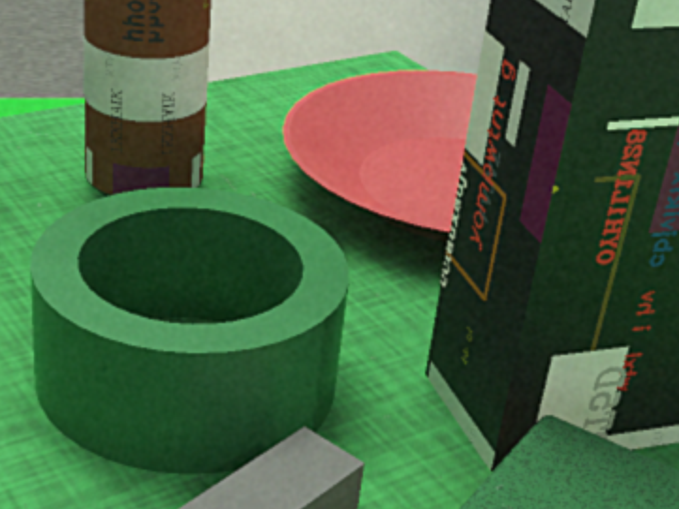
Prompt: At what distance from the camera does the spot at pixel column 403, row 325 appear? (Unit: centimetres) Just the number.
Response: 49.2

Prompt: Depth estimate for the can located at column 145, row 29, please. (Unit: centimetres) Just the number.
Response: 50.9

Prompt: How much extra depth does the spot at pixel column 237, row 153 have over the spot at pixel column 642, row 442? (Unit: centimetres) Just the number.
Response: 16.9

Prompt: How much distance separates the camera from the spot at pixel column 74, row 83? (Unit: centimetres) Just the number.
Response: 232.9

